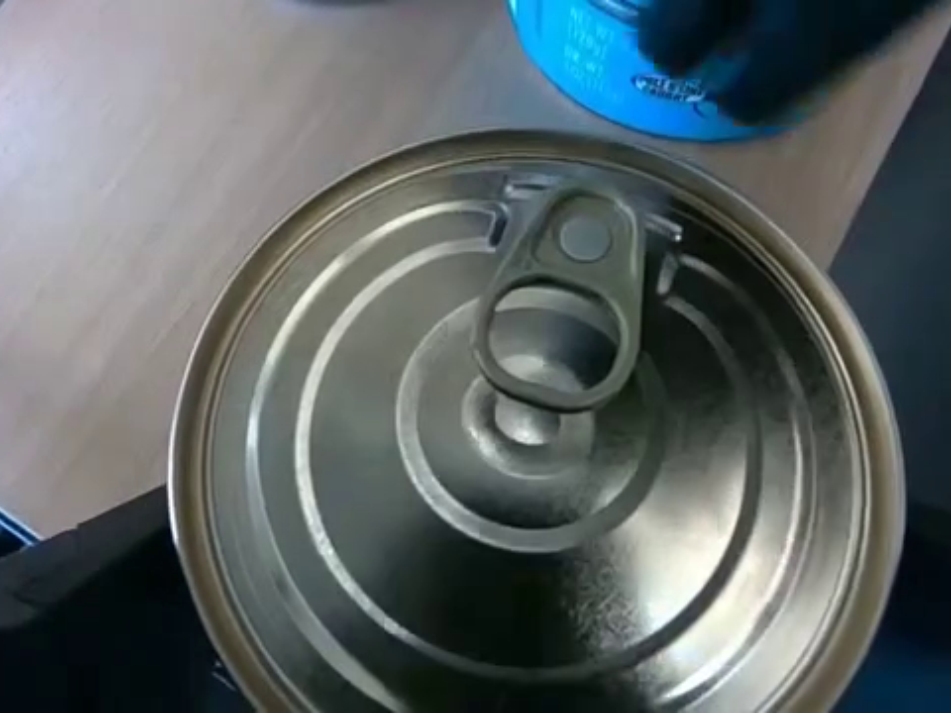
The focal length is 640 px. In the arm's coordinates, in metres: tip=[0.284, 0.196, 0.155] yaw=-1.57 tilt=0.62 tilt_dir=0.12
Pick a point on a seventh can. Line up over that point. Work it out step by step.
Seventh can: pixel (537, 428)
Going straight down, the gripper lands at: (512, 474)
Gap right in the image ≈ 0.003 m
Gap up in the image ≈ 0.002 m
Image right, in the arm's axes = (cos(yaw), sin(yaw)) = (cos(-1.57), sin(-1.57)) = (0.001, -1.000)
Image up, in the arm's axes = (-sin(yaw), cos(yaw)) = (1.000, 0.001)
Move = gap right × image right + gap up × image up = 0.003 × (0.001, -1.000) + 0.002 × (1.000, 0.001) = (0.002, -0.003) m
New position = tip + move = (0.284, 0.196) + (0.002, -0.003) = (0.286, 0.193) m
Distance to move = √(0.002² + (-0.003)²) = 0.004 m
Lined up before the move (within 0.02 m)? 0.004 < 0.02, so yes
